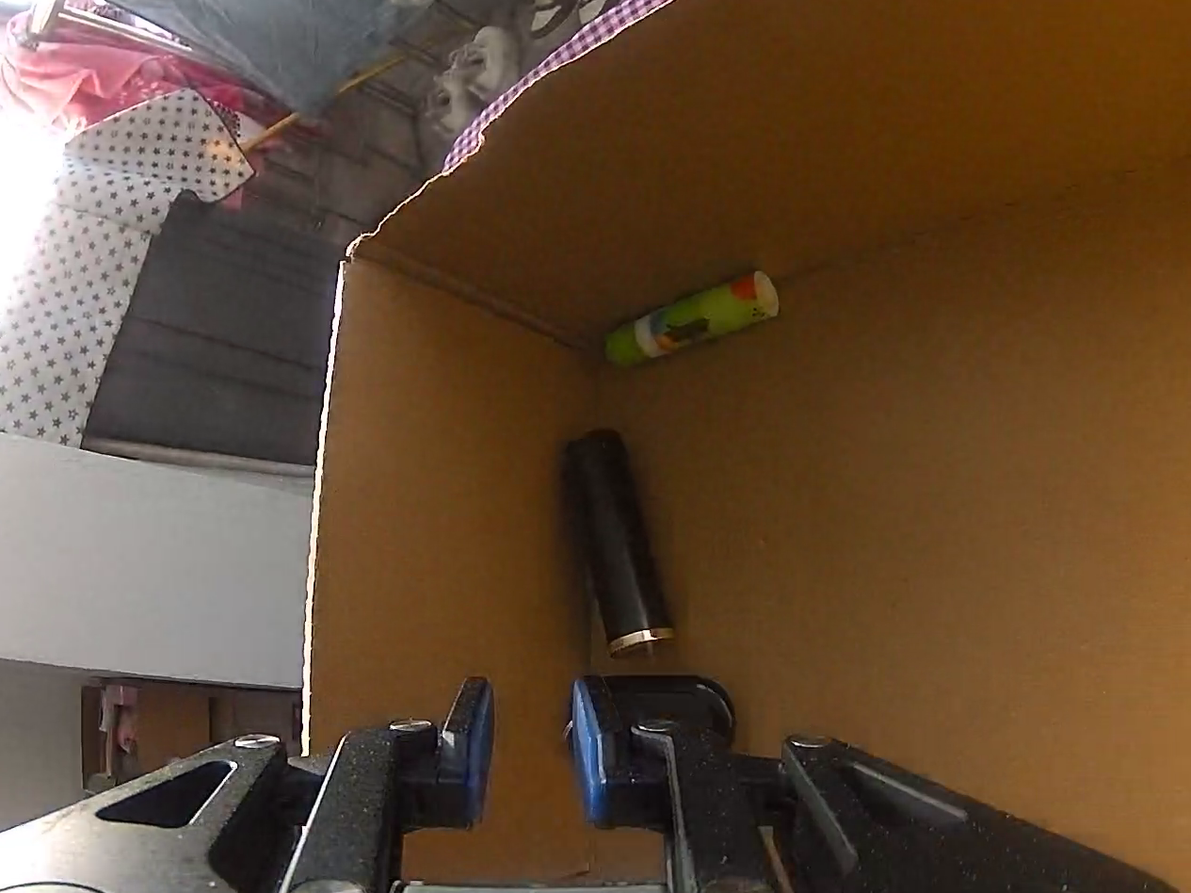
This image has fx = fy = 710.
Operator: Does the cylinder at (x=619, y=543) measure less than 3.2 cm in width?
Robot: yes
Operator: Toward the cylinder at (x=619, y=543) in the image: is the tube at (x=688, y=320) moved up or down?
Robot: down
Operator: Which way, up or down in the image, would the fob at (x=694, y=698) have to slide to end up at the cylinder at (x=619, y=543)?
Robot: up
